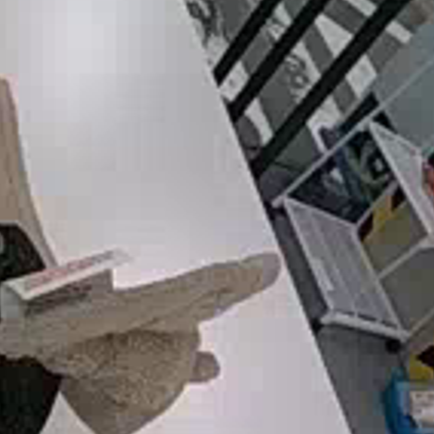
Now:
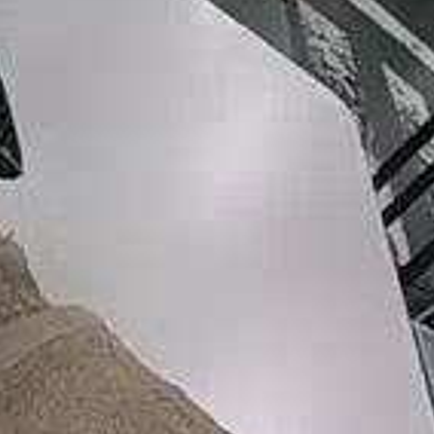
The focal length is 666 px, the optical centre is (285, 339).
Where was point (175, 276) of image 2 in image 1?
[27, 103]
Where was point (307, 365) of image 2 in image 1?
[150, 170]
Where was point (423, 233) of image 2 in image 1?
[283, 114]
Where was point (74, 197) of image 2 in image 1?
out of view
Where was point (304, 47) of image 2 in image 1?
out of view
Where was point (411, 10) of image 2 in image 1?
out of view
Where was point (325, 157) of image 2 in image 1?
[150, 12]
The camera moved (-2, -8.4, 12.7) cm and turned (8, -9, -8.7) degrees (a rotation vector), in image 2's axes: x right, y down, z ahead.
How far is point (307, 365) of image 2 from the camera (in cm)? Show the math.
In image 1: (150, 170)
Lens distortion: small
Without the rotation = (150, 170) rotated by (-8, 9, 8.7) degrees = (277, 258)
Disparity in y = 258 - 365 = -107 px
Pixels from centre = 258 - 339 = -81 px
Depth = (focal length * move down - pixels from centre * move ahead) / disparity = (666 * (-8.4) - (-81) * 12.7) / (-107) = (-5594.4 - (-1028.7)) / (-107) = -4565.7 / (-107) = 42.7 cm
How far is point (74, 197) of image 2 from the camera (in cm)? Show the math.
In image 1: out of view, so can't triangulate
Estimated depth: about 37.2 cm
